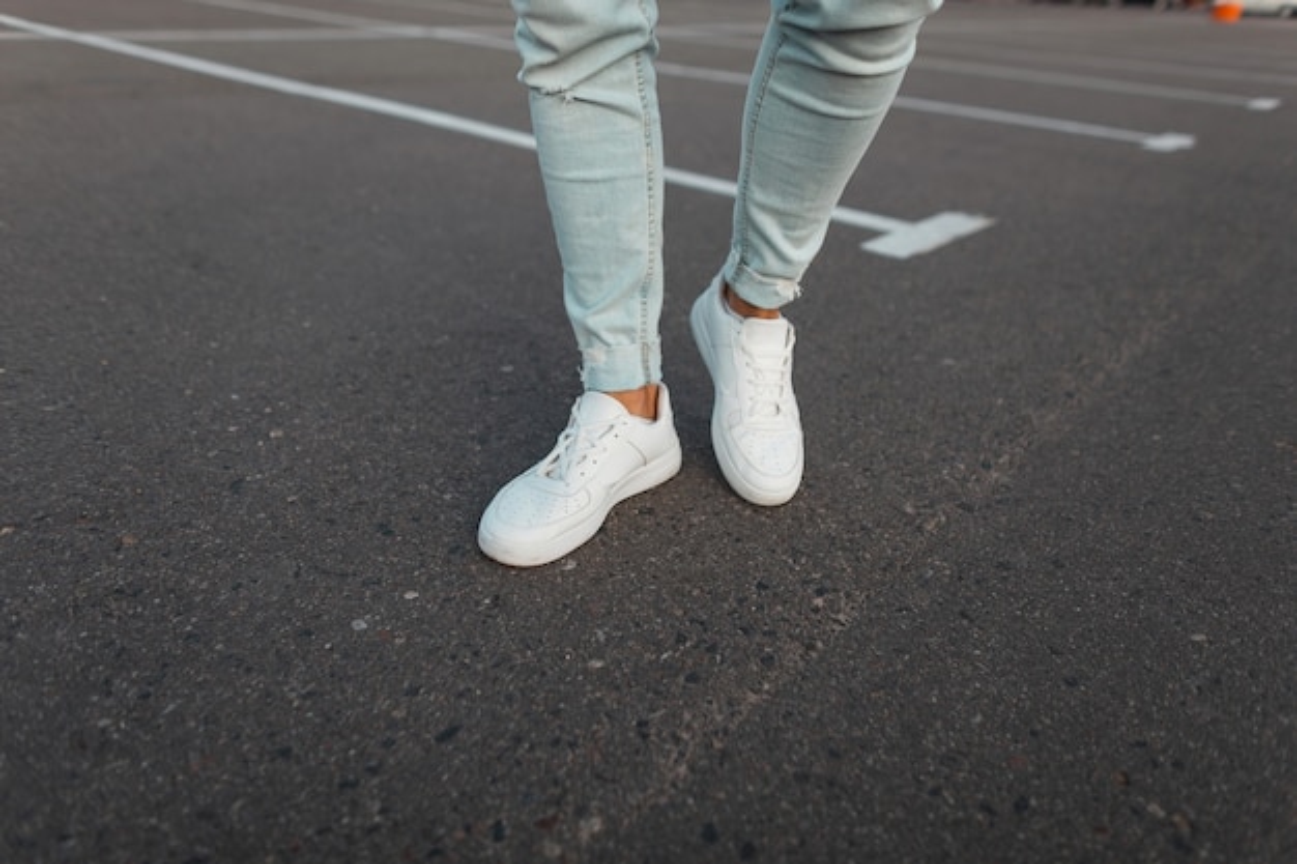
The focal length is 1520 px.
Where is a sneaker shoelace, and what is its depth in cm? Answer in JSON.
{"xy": [767, 380], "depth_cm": 176.3}
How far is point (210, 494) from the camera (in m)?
1.690
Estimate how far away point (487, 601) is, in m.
1.545
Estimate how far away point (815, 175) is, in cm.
163.7
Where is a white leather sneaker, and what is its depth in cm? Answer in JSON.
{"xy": [751, 398], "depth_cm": 175.5}
